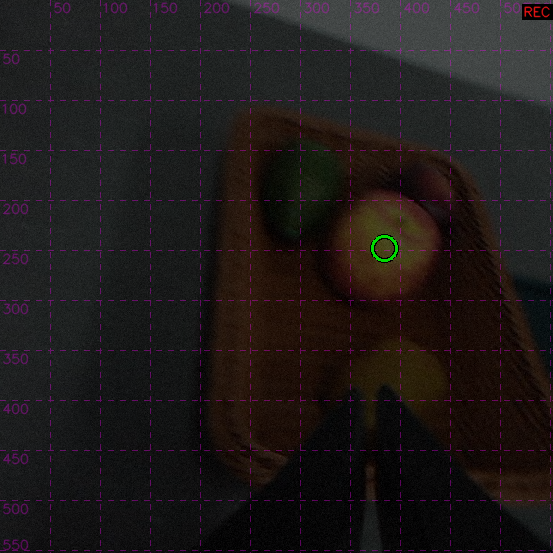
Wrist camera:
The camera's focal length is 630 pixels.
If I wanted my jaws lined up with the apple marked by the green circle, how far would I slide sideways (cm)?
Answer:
right: 0.7
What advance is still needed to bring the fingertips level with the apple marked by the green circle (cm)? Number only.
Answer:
26.1
